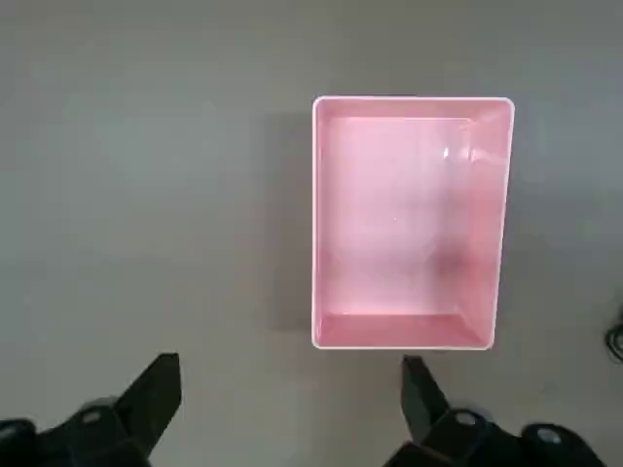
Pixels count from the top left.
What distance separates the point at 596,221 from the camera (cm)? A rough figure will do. 56 cm
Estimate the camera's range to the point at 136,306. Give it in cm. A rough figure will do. 60 cm
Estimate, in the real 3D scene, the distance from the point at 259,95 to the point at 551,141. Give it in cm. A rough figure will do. 43 cm
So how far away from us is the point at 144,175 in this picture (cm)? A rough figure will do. 56 cm
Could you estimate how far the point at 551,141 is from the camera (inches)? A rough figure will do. 21 in
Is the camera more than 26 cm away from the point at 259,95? yes
